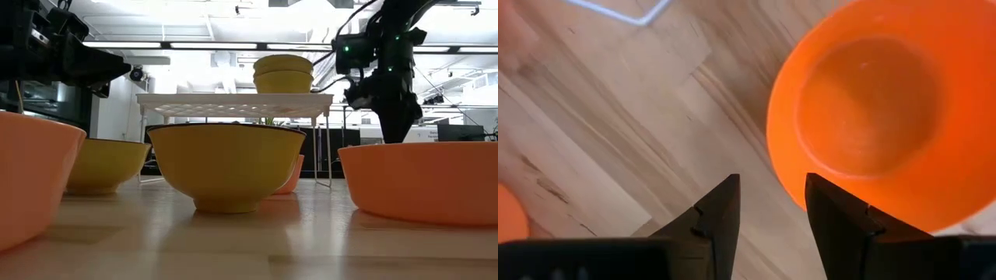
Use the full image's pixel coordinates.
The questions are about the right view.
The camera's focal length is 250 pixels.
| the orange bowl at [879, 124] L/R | right |
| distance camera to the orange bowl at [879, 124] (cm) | 15.8 |
